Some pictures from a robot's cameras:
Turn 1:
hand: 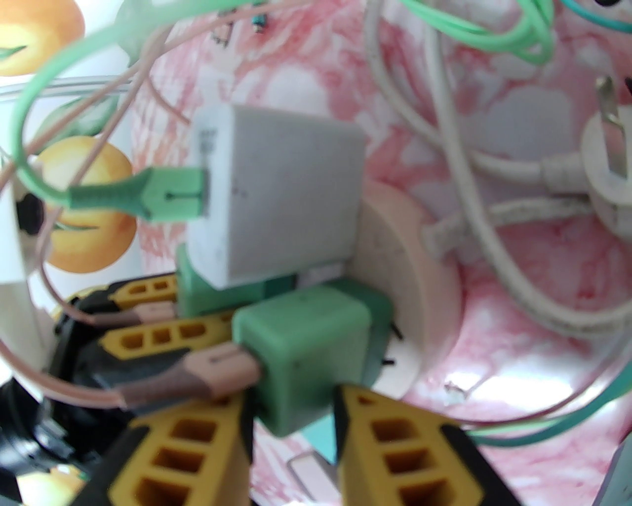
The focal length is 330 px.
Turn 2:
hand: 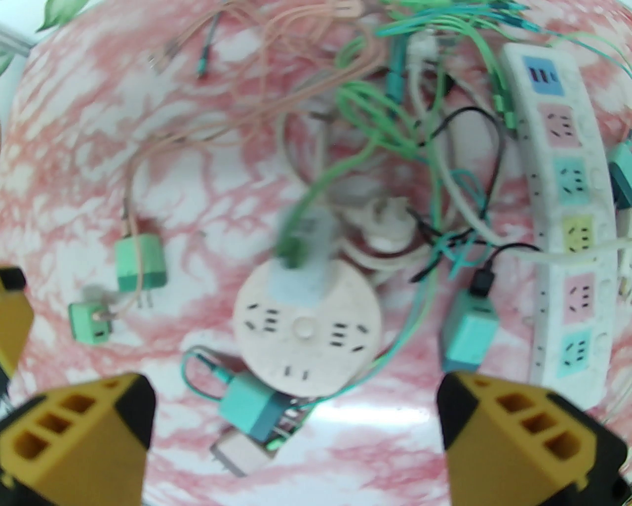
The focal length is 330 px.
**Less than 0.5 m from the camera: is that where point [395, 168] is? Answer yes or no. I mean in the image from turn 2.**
yes

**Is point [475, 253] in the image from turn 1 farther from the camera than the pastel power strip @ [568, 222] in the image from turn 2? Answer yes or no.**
no

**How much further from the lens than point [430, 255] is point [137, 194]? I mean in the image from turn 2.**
0.079 m

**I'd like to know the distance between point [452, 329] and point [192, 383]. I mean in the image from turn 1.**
0.088 m

